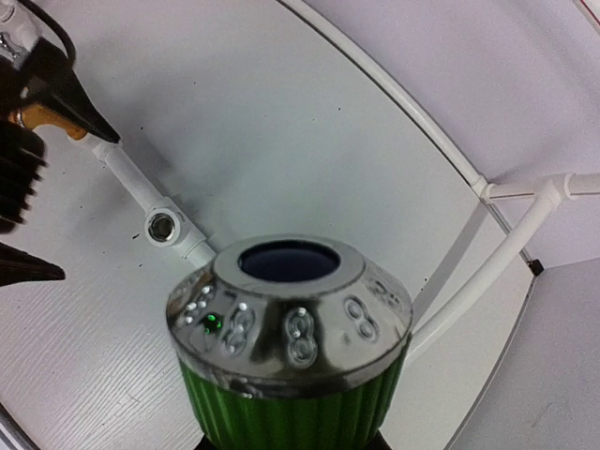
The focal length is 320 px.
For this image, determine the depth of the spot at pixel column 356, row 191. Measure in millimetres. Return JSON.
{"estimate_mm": 423}

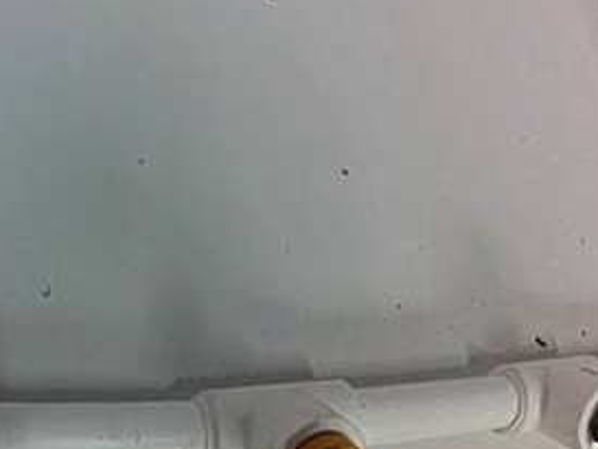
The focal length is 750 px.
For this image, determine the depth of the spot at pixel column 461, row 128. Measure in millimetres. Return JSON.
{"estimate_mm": 403}

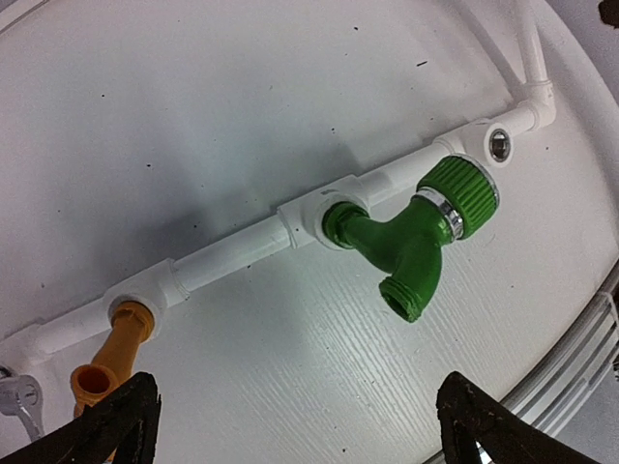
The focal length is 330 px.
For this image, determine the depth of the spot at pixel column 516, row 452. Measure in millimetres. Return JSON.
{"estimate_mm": 50}

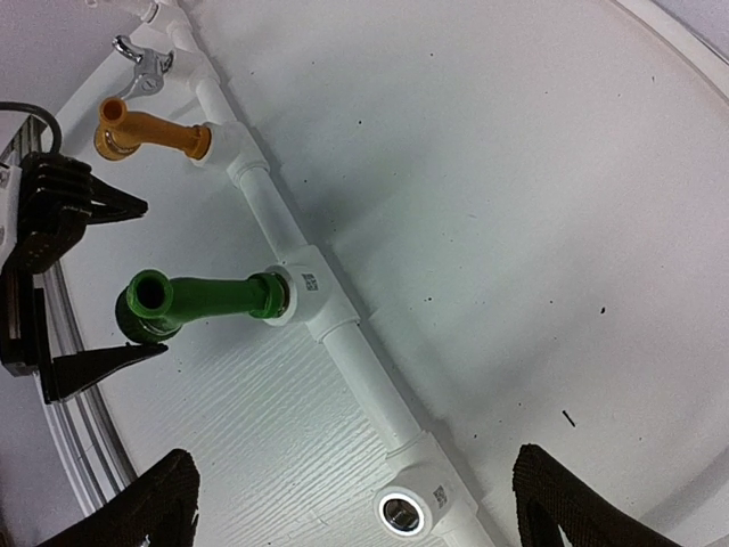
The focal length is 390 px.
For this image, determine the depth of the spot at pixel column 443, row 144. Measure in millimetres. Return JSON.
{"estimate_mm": 294}

